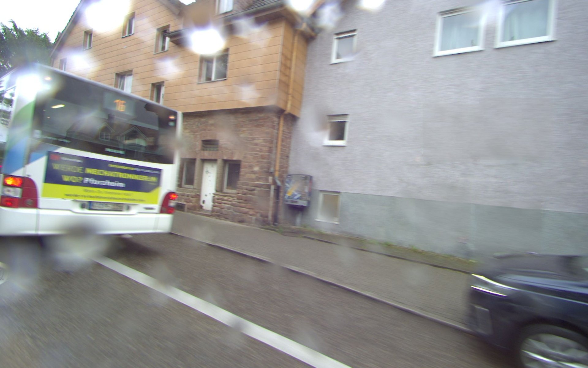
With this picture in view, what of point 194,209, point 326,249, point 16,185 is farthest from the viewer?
point 194,209

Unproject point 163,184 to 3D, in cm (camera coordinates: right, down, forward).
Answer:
(-243, -13, 560)

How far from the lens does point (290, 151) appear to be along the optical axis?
11.1 meters

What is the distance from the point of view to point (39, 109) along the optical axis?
13.4 ft

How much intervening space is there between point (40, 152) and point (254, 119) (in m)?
6.87

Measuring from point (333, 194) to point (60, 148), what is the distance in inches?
302

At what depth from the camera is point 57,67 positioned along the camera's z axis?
4213 millimetres

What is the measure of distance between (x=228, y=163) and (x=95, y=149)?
6624 mm

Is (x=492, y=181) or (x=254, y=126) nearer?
(x=492, y=181)

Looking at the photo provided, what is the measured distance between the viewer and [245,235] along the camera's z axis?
8634 mm

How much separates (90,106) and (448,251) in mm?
8715

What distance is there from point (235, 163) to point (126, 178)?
599cm

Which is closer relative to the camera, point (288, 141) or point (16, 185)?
point (16, 185)

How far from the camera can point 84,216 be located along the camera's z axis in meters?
4.64

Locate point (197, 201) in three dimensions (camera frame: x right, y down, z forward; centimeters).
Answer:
(-384, 34, 1184)

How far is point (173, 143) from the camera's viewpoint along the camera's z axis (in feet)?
18.9

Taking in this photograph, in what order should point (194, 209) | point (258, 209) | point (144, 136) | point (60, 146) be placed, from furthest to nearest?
point (194, 209) → point (258, 209) → point (144, 136) → point (60, 146)

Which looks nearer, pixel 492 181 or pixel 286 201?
pixel 492 181

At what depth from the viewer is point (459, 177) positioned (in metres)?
8.30

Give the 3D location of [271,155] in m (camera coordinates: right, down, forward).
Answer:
(-0.81, -1.18, 10.16)

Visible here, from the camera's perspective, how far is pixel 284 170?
10870mm

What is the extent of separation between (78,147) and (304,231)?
6.70 m

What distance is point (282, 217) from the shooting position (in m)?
11.0
